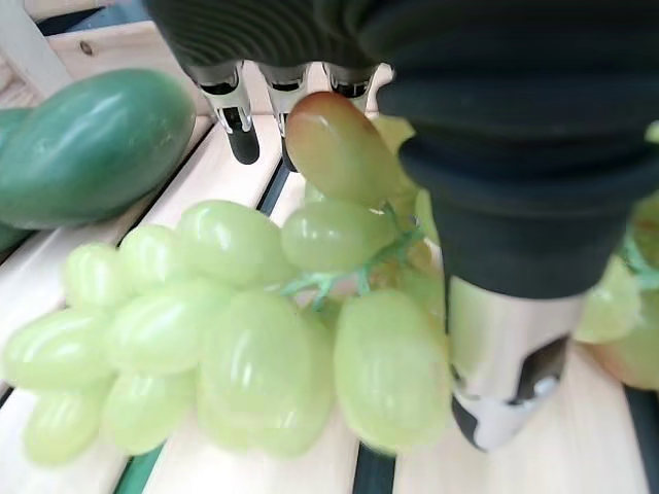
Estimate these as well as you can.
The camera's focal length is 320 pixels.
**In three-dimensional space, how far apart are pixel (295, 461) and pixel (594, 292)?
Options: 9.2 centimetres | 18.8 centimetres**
9.2 centimetres

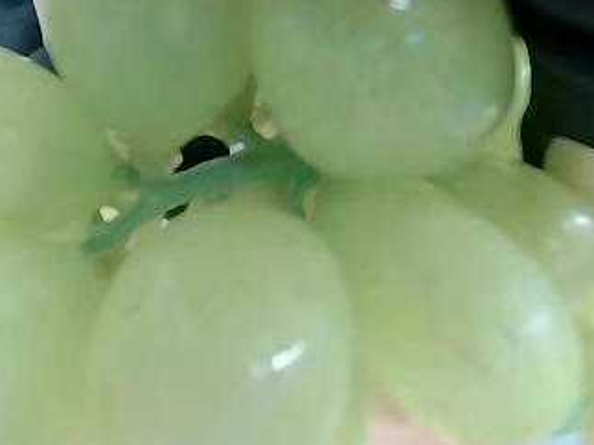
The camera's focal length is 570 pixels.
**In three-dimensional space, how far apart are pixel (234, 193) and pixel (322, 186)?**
1.3 centimetres

